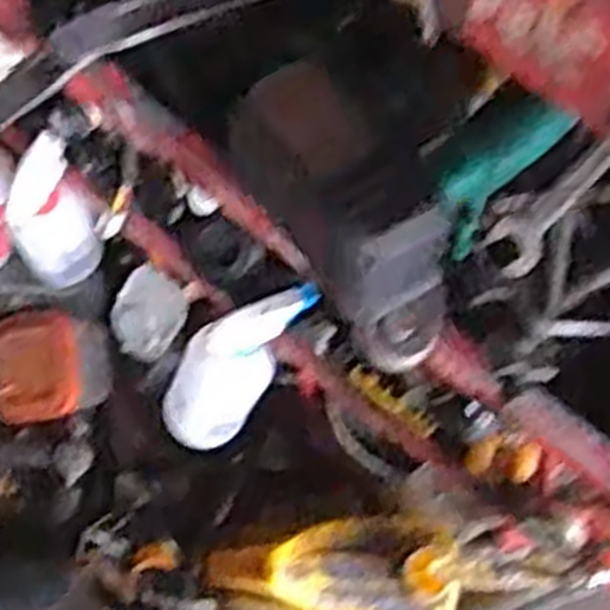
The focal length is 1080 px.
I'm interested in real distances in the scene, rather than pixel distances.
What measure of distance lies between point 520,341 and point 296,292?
34.3 cm

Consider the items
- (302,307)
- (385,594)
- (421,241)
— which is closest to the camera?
(421,241)

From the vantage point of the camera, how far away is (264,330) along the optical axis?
0.85 metres

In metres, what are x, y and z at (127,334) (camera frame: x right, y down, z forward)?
(-0.197, 0.032, 1.187)

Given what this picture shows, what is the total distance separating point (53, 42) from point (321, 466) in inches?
33.31

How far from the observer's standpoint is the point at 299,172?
1.555ft

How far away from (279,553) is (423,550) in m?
0.13

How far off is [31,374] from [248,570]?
35.2 centimetres

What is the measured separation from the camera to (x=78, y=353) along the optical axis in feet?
3.84

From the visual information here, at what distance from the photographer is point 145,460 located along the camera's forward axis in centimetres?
122.6

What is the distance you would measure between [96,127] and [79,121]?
0.044ft

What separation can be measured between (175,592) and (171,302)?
0.31m

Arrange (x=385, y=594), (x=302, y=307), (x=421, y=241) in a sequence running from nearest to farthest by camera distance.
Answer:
(x=421, y=241), (x=302, y=307), (x=385, y=594)

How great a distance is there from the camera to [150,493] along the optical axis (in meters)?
1.22

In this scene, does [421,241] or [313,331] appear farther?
[313,331]

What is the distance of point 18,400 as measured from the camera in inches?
46.53

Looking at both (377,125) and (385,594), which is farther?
(385,594)

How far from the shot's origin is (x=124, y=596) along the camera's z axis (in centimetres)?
118.3

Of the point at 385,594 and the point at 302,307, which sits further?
the point at 385,594

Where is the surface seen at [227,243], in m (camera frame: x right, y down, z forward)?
(-0.062, -0.049, 0.856)

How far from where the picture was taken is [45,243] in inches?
36.68

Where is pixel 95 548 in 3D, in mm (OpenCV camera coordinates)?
(-232, 269, 1194)

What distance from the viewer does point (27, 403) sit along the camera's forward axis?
1.18 m
